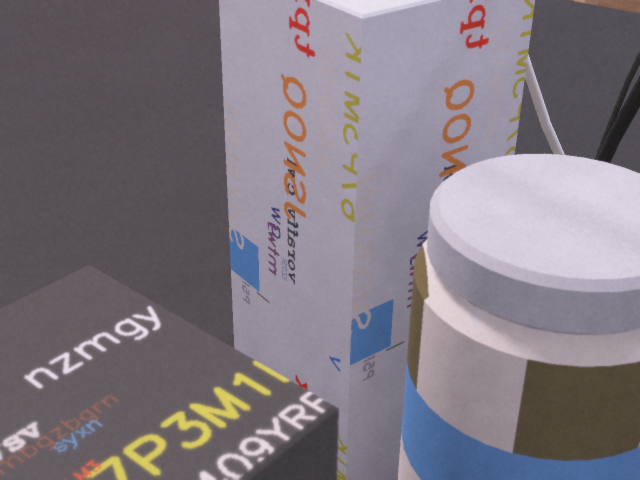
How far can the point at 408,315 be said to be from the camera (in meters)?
0.306

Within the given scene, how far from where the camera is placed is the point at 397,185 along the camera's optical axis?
275 millimetres

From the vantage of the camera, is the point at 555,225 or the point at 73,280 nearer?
the point at 73,280

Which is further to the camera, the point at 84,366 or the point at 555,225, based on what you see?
the point at 555,225

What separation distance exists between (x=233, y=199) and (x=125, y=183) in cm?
25.1

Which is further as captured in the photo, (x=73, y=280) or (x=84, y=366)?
(x=73, y=280)

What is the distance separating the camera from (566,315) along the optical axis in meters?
0.205

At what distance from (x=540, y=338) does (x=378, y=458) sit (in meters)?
0.135

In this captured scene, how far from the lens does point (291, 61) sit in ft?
0.891

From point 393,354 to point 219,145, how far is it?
1.071 feet

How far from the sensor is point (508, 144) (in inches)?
11.81

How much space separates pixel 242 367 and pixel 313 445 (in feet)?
0.062

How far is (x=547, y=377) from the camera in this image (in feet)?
0.692

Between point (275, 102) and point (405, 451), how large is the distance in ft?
0.361

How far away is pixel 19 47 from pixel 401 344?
0.559 m

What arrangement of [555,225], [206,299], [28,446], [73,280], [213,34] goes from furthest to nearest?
1. [213,34]
2. [206,299]
3. [555,225]
4. [73,280]
5. [28,446]

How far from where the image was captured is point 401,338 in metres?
0.309

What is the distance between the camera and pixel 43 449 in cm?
14.0

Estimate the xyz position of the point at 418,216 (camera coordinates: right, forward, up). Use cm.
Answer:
(3.0, 28.7, 0.7)

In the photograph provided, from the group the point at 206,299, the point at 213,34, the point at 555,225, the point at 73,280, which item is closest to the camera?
the point at 73,280

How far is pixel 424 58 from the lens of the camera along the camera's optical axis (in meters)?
0.260

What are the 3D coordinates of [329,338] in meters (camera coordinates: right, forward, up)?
(0.003, 0.303, -0.032)

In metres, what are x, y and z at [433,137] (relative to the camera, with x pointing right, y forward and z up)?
(0.033, 0.276, 0.030)
